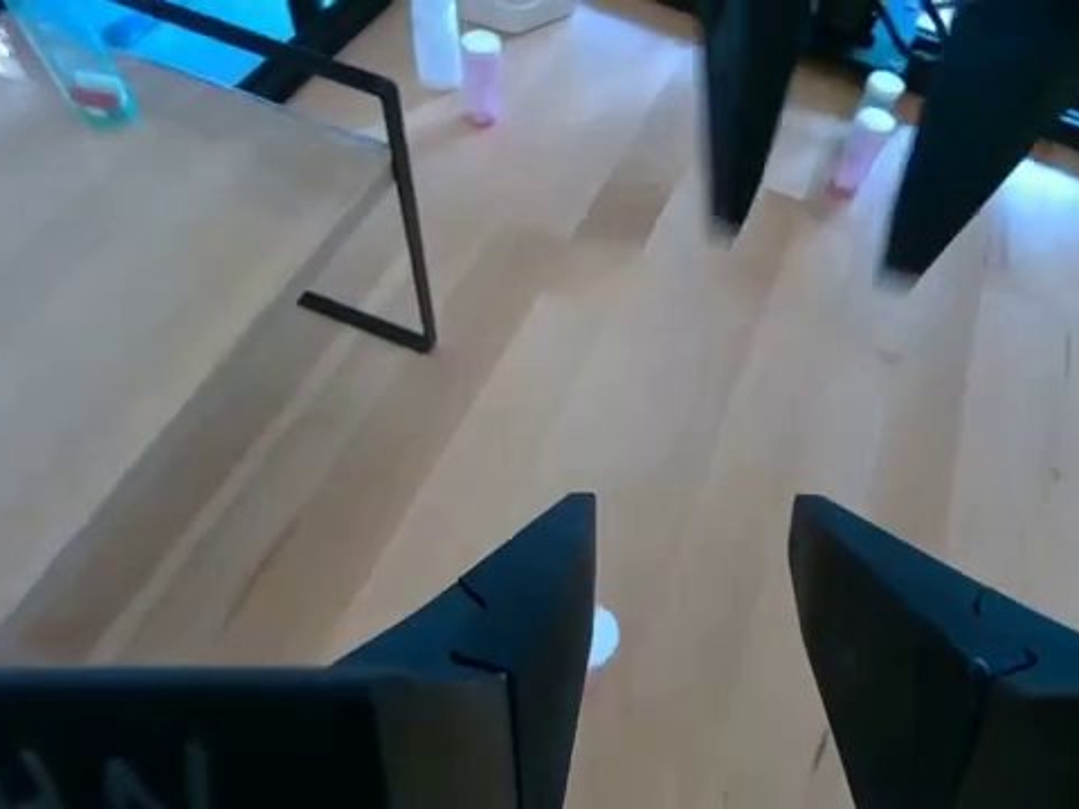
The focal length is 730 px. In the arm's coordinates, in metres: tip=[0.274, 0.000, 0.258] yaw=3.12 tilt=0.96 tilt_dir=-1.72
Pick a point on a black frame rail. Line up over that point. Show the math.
Black frame rail: at (293, 57)
Spot straight below the gripper: (548, 786)
Error right in the image ≈ -0.132 m
Error up in the image ≈ 0.236 m
Image right, in the arm's axes = (cos(yaw), sin(yaw)) = (cos(3.12), sin(3.12)) = (-1.000, 0.022)
Image up, in the arm's axes = (-sin(yaw), cos(yaw)) = (-0.022, -1.000)
Move = error right × image right + error up × image up = -0.132 × (-1.000, 0.022) + 0.236 × (-0.022, -1.000) = (0.127, -0.239) m
Goal = tip + move = (0.274, 0.000) + (0.127, -0.239) = (0.401, -0.239) m
Length of the move = √(0.127² + (-0.239)²) = 0.271 m
Lined up before moving (within 0.02 m)? 0.271 ≥ 0.02, so no
